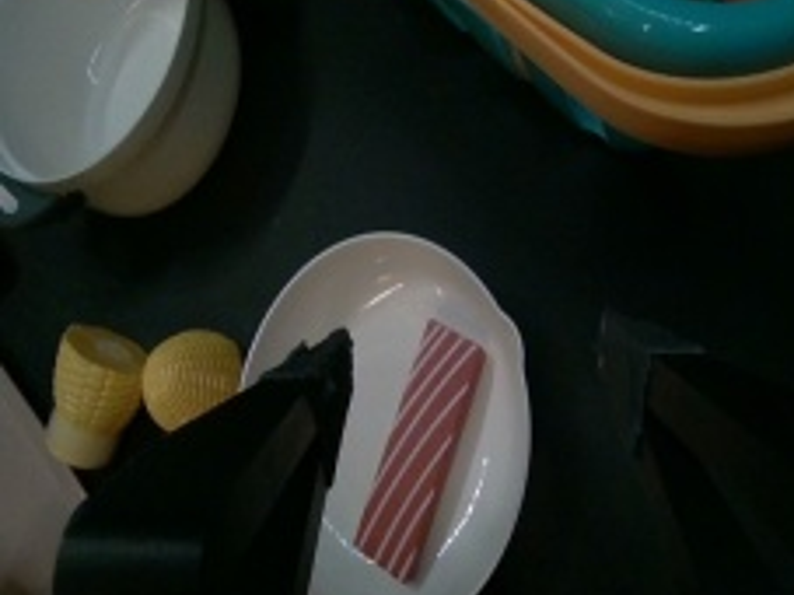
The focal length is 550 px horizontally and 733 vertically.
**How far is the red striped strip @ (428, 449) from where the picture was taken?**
Looks like 19.4 centimeters.

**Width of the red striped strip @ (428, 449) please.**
Looks like 2.2 centimeters.

